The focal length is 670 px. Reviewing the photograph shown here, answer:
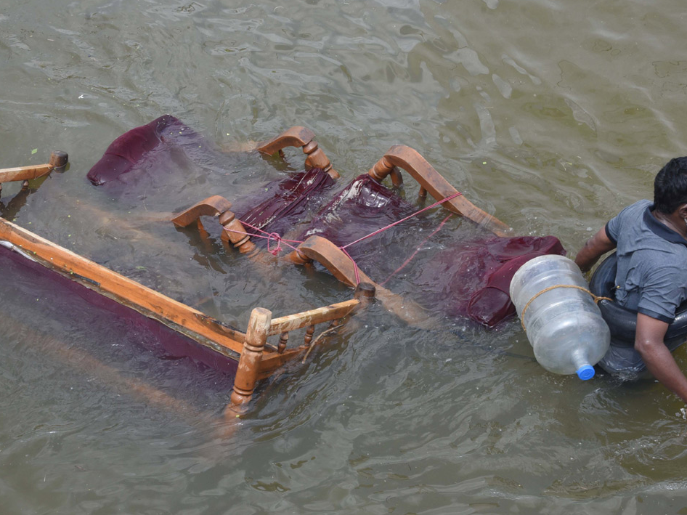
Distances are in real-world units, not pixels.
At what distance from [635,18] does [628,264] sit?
4243mm

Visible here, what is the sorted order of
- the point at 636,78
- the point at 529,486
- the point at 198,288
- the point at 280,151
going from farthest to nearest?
1. the point at 636,78
2. the point at 280,151
3. the point at 198,288
4. the point at 529,486

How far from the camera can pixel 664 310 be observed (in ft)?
11.4

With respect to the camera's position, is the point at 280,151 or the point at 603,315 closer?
the point at 603,315

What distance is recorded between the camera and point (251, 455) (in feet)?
12.0

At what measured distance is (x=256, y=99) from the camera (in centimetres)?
638

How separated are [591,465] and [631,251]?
3.84 ft

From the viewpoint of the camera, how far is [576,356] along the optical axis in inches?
142

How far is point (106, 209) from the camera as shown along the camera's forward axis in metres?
5.06

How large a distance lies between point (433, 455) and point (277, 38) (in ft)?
16.0

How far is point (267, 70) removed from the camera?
263 inches

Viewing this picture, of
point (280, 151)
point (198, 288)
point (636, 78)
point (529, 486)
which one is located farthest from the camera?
point (636, 78)

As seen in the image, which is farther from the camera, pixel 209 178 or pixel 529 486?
pixel 209 178

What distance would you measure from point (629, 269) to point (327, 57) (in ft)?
13.5

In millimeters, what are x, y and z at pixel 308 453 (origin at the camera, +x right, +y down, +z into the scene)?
(-198, 1089, 3699)

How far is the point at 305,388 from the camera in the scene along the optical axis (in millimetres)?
3967

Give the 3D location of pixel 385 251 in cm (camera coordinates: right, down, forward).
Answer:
(28, -4, 445)

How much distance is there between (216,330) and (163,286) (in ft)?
3.01

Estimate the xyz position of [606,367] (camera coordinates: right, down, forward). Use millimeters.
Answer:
(1494, 629, 3877)

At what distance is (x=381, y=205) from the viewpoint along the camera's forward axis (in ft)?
15.1

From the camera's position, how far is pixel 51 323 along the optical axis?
13.5ft

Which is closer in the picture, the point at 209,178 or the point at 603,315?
the point at 603,315

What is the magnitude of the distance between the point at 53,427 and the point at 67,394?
8.3 inches
